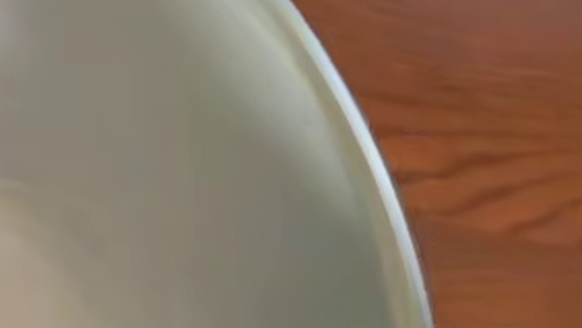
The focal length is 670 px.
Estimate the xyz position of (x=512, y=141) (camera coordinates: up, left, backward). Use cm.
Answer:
(1.4, -14.0, -40.6)

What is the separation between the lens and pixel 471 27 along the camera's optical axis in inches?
16.31

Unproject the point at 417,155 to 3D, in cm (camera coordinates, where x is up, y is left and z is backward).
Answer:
(0.4, -7.0, -36.4)

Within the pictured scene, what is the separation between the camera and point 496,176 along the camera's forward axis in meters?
0.39

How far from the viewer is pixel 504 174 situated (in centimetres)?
39.4

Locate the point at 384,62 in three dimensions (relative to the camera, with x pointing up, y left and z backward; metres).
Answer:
(0.056, -0.053, -0.369)

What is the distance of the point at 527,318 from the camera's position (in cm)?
37.1

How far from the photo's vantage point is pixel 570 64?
1.505ft

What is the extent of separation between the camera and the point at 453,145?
37.8 centimetres

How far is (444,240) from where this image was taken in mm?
357

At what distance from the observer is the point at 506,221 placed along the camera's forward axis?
385 millimetres

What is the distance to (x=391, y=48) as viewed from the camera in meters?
0.38
